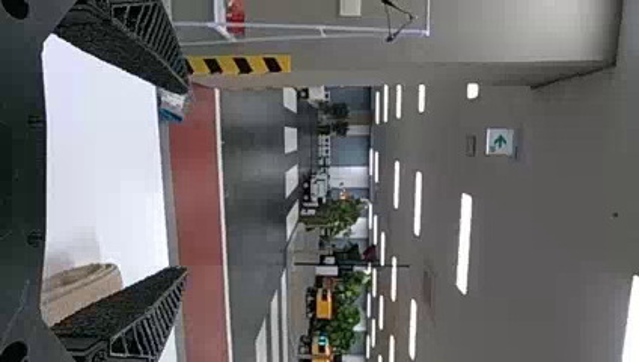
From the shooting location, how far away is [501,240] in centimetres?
322.1

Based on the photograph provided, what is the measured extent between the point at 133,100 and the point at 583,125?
8.516 ft

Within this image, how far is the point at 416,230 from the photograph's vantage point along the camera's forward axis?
6.598 meters

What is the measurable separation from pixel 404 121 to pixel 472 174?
4343 mm

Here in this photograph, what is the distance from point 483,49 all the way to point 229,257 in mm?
2883

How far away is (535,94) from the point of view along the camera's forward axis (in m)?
2.633

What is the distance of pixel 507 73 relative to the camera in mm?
2185

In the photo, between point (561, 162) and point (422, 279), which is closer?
point (561, 162)

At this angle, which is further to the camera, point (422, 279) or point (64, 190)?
point (422, 279)

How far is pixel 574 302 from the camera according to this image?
7.233 ft

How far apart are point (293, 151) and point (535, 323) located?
598.6cm

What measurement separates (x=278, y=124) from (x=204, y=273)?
3.707m

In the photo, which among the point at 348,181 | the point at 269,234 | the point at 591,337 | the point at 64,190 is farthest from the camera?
the point at 348,181

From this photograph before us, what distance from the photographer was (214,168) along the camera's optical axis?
9.856ft

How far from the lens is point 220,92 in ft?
10.306

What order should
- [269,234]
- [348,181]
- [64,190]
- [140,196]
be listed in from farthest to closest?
[348,181] → [269,234] → [140,196] → [64,190]

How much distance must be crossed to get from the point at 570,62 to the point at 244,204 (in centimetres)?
327.4

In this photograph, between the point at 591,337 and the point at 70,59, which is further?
the point at 591,337

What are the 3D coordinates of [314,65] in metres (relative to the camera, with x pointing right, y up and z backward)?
(-0.034, 0.700, -2.004)

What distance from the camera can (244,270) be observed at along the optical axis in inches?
153.77

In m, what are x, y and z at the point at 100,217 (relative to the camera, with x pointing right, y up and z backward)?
(-0.271, -0.047, -0.400)

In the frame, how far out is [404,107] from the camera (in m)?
8.025

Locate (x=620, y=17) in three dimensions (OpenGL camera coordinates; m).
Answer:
(1.698, 0.917, -1.834)
